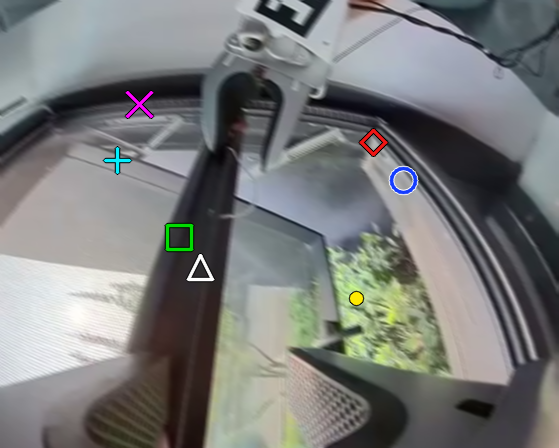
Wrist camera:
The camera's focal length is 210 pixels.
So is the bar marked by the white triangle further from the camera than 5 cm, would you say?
Yep
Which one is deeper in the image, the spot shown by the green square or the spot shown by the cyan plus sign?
The spot shown by the cyan plus sign
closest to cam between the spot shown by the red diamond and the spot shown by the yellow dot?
The spot shown by the red diamond
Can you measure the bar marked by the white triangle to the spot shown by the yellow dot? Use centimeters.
61.8 cm
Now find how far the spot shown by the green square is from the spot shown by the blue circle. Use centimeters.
37.9 cm
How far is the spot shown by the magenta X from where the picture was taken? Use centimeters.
33.5 cm
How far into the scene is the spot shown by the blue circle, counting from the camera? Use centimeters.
35.7 cm
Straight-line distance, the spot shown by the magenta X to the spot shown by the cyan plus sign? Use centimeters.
15.3 cm
